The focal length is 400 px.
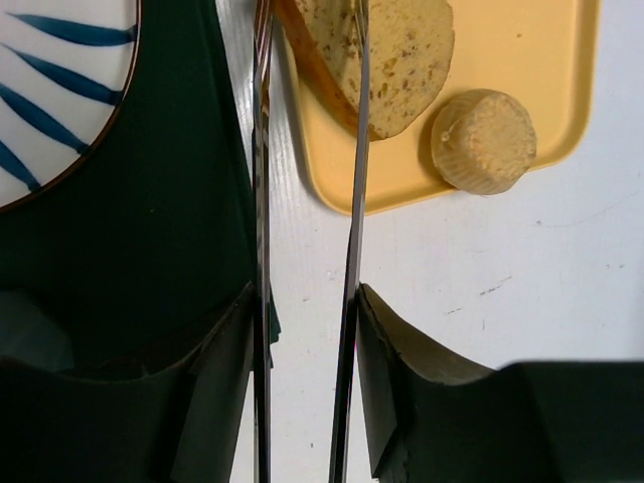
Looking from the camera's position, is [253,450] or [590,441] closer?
[590,441]

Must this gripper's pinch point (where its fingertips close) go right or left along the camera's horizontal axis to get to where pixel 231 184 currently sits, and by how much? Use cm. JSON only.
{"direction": "left", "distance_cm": 4.0}

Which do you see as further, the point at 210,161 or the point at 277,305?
the point at 277,305

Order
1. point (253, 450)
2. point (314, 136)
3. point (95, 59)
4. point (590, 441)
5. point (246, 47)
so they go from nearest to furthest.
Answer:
point (590, 441), point (95, 59), point (246, 47), point (314, 136), point (253, 450)

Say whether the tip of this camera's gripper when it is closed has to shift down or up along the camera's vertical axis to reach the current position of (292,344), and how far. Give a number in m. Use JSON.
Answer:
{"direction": "down", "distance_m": 0.051}

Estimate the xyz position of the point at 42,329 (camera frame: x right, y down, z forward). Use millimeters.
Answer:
(-125, 37, 173)

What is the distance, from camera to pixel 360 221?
10.22 inches

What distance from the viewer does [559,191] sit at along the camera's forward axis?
31.8 centimetres

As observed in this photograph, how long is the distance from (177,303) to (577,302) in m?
0.357

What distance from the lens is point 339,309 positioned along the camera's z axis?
0.280 m

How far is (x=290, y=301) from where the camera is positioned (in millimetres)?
264

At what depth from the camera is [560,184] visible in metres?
0.316

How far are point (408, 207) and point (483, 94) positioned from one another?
0.275 feet

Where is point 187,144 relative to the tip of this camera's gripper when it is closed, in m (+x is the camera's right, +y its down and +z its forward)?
(-0.060, -0.067, 0.043)

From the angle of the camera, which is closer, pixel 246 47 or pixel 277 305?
pixel 246 47

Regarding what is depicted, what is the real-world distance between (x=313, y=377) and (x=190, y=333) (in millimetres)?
212

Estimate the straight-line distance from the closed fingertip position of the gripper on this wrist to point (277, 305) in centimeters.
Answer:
11.7

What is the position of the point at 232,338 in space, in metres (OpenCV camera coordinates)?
(-0.024, 0.025, 0.107)

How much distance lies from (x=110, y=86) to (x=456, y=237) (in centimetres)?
23.9

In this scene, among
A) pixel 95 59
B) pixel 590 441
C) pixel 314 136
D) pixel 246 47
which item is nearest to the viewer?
pixel 590 441

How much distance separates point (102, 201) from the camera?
19.0 cm

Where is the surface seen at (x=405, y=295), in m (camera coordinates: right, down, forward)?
(0.062, 0.036, 0.296)

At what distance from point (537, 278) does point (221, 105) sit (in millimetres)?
296

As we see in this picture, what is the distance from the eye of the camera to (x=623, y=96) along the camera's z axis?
310 mm

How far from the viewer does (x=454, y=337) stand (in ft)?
1.075

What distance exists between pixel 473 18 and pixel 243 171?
0.576 ft

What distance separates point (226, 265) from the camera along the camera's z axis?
21.4 centimetres
